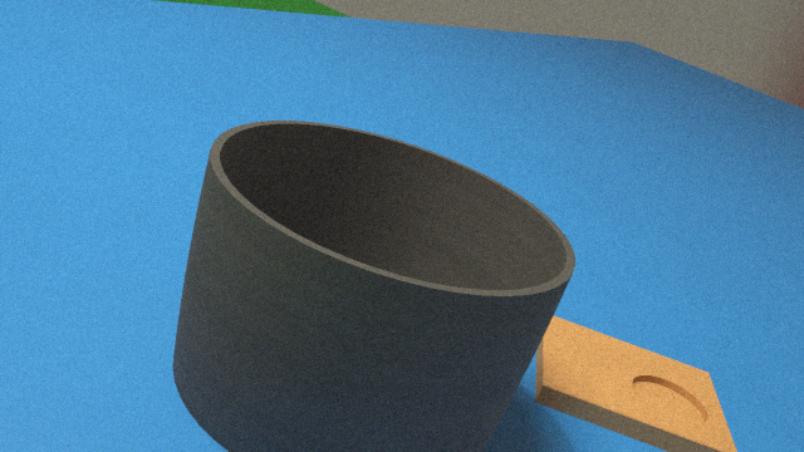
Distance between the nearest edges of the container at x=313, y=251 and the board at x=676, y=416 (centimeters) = 2.8
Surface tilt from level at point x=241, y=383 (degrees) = 86
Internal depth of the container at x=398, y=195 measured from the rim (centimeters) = 7.9
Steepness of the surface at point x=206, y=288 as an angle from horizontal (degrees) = 87
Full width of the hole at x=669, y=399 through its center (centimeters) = 3.5
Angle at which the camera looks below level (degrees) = 22
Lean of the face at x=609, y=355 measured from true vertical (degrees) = 90
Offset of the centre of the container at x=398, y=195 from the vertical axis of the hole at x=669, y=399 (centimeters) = 15.5
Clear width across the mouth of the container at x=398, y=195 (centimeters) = 12.3
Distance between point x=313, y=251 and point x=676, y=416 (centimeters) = 21.3
